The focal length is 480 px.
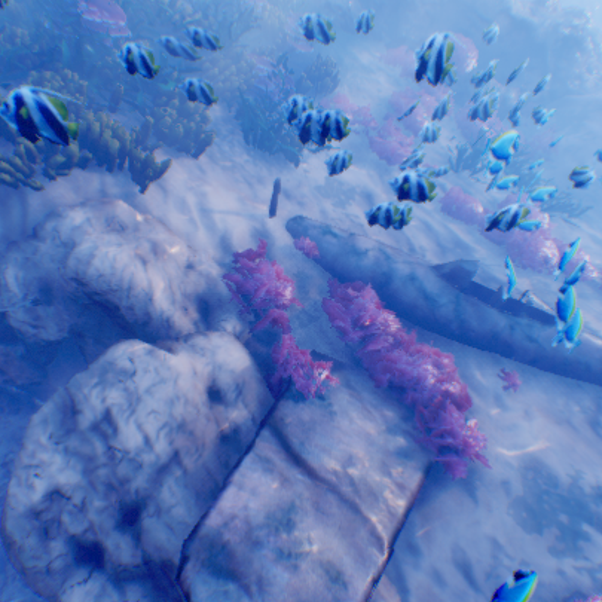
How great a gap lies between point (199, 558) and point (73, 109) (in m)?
7.41

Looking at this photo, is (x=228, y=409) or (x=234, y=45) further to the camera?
(x=234, y=45)

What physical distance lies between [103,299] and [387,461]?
14.7ft

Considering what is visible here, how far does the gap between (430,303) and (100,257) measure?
5.60 metres

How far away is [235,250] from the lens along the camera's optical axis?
8.35 meters

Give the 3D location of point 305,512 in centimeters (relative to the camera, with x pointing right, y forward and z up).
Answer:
(5, 523, -232)

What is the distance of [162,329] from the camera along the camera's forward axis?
696cm

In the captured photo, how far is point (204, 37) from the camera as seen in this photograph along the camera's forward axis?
691 cm

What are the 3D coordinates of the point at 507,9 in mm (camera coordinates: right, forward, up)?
(7372, 16721, 10378)

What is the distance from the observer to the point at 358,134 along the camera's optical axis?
13.2m

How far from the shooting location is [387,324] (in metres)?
8.09

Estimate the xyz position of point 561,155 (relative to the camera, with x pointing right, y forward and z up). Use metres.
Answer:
(9.51, 17.09, 5.32)

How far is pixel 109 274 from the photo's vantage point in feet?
21.5

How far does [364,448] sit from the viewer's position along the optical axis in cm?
636

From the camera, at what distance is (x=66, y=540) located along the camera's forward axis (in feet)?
18.7

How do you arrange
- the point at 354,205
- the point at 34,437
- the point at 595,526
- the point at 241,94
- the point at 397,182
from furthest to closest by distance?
the point at 241,94
the point at 354,205
the point at 595,526
the point at 34,437
the point at 397,182

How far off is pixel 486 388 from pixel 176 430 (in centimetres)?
515

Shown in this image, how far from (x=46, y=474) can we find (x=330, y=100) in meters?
12.0

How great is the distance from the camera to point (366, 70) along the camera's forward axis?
49.7 ft

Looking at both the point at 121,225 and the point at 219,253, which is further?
the point at 219,253

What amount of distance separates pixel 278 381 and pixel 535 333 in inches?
190

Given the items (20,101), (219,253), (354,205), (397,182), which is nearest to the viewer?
(20,101)

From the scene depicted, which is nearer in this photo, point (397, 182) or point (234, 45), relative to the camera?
point (397, 182)
